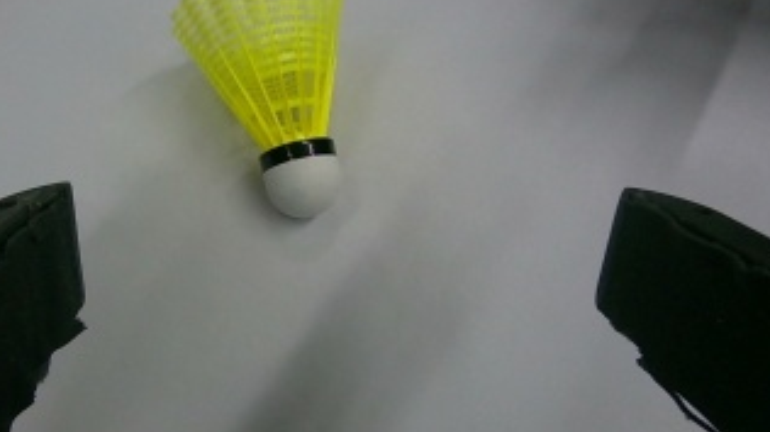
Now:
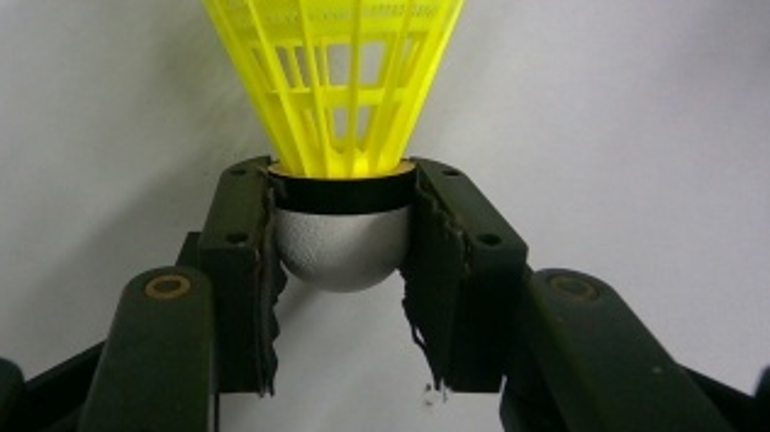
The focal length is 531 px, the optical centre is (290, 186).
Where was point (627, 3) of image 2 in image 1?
[492, 70]
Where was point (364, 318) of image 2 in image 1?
[335, 259]
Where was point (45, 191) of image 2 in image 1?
[126, 184]
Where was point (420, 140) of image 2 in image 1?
[363, 150]
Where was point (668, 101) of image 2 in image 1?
[534, 122]
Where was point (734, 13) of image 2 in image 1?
[568, 72]
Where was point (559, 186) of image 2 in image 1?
[465, 175]
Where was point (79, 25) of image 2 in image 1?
[150, 96]
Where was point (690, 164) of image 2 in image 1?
[559, 159]
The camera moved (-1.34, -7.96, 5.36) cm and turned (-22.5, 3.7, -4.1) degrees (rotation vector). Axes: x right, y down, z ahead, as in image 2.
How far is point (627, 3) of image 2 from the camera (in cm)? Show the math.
Same point in image 1: (492, 70)
Lens distortion: small
With the camera's turn undone = (492, 70) rotated by (22.5, -3.7, 4.1) degrees = (503, -159)
Disparity in y = -159 − 3 = -162 px
Pixels from centre = -159 − 186 = -345 px
Depth = (focal length × move down − pixels from centre × move ahead) / disparity = (531 × (-7.96) − (-345) × 5.36) / (-162) = (-4226.76 − (-1849.2)) / (-162) = -2377.56 / (-162) = 14.7 cm
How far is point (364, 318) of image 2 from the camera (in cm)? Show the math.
Same point in image 1: (335, 259)
Lens distortion: small
With the camera's turn undone = (335, 259) rotated by (22.5, -3.7, 4.1) degrees = (303, 49)
Disparity in y = 49 − 318 = -269 px
Pixels from centre = 49 − 186 = -137 px
Depth = (focal length × move down − pixels from centre × move ahead) / disparity = (531 × (-7.96) − (-137) × 5.36) / (-269) = (-4226.76 − (-734.32)) / (-269) = -3492.44 / (-269) = 13.0 cm
